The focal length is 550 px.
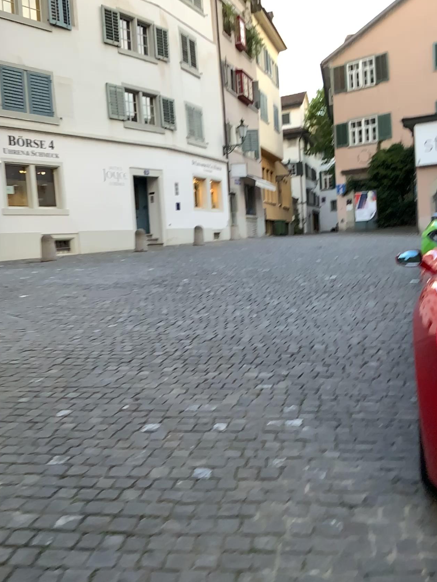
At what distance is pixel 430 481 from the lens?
2.20 metres

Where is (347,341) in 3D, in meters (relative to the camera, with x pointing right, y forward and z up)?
(1.16, 4.99, -0.46)

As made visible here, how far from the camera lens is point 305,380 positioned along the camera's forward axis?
410 centimetres

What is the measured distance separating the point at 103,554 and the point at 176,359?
2.73 metres

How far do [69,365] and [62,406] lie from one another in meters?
1.05

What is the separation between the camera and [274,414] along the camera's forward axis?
3496 millimetres

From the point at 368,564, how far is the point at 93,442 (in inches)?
69.8

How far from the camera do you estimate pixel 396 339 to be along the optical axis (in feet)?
16.3

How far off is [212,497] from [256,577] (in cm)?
59

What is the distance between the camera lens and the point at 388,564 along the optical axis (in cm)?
200

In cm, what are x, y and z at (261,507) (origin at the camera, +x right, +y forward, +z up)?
(19, 243, -94)

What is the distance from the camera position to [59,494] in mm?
2666

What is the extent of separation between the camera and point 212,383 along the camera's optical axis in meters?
4.21

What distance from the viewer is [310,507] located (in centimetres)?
241

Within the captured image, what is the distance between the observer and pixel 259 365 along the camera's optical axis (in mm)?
4577

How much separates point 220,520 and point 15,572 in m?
0.81

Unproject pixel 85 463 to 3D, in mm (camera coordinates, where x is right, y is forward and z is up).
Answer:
(-706, 2982, -918)
